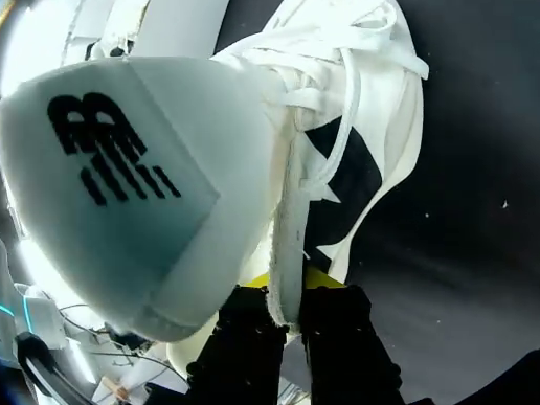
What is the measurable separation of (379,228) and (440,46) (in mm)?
138

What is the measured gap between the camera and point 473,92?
8.1 centimetres

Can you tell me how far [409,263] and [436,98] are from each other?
116 millimetres

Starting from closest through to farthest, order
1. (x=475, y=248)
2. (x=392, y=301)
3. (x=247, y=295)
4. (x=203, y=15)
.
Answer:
(x=247, y=295) → (x=475, y=248) → (x=392, y=301) → (x=203, y=15)

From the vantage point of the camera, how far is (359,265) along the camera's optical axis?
15.8 cm

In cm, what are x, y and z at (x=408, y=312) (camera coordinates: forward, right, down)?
(13.8, 10.8, 9.3)

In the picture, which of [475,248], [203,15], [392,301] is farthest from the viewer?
[203,15]

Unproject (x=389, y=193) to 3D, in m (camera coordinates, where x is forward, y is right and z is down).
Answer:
(0.132, 0.079, -0.005)

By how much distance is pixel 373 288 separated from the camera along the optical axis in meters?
0.154

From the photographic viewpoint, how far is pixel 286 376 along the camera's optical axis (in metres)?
0.263

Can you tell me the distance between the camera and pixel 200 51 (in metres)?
0.195

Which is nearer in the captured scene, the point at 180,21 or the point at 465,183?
the point at 465,183

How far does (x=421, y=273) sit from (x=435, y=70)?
0.469ft

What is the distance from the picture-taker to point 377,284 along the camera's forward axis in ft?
0.496

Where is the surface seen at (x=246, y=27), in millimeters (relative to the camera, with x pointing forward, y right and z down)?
(175, -30, -177)

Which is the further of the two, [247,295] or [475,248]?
[475,248]

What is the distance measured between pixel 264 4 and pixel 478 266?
29.7 cm

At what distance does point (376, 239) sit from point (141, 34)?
26.8 cm

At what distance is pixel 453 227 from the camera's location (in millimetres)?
108

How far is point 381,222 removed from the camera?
0.140 meters

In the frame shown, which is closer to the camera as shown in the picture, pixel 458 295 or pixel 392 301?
pixel 458 295

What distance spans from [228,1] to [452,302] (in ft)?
1.238

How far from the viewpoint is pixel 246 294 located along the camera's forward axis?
7.9 cm
